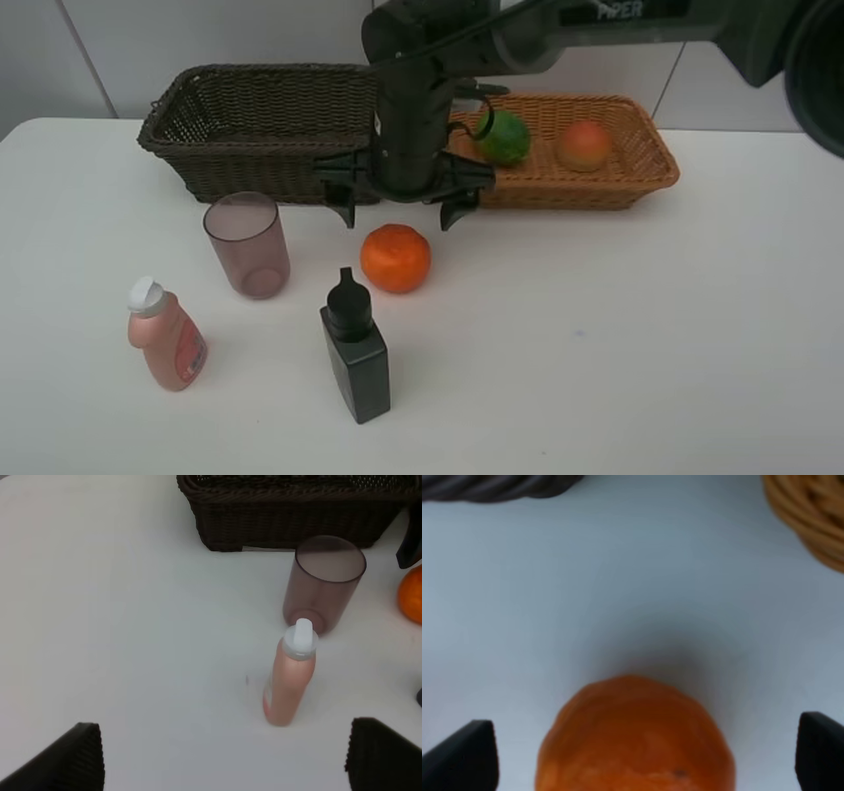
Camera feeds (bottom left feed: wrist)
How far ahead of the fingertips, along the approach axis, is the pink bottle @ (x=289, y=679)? Approx. 19.0 cm.
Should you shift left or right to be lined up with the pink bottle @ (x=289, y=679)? That's right.
